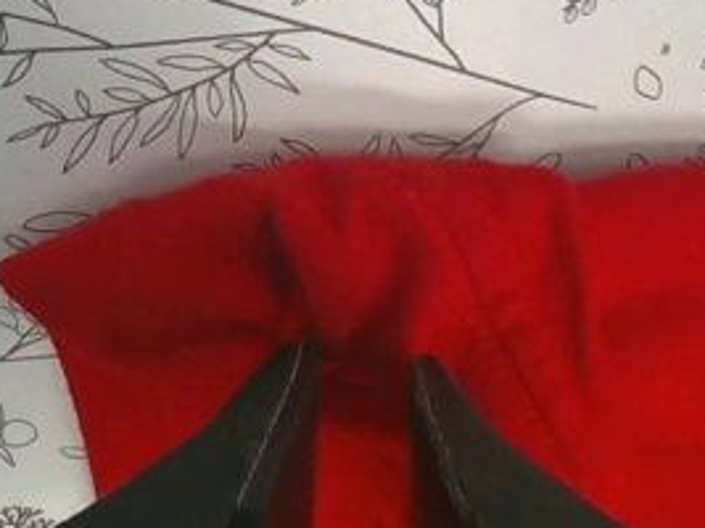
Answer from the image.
### How much distance separates the camera from pixel [67, 212]? Tell me briefly.
Seen from the camera, pixel [67, 212] lies at a depth of 146 mm.

### Could you estimate how far pixel [14, 172] is from the camera? Tell me briefly.
The camera is separated from pixel [14, 172] by 141 mm.

### Pixel [690, 241] — depth? Tell me briefly.
The range from the camera to pixel [690, 241] is 171 mm.

### distance from camera to pixel [270, 104]? Tell me briefly.
Pixel [270, 104] is at a depth of 146 mm.

### Measure pixel [360, 3] to pixel [67, 212], straight line. Tell me briefly.
Pixel [67, 212] lies at a distance from pixel [360, 3] of about 50 mm.

### please estimate depth for pixel [109, 320]
Tell me briefly.
The range from the camera to pixel [109, 320] is 149 mm.

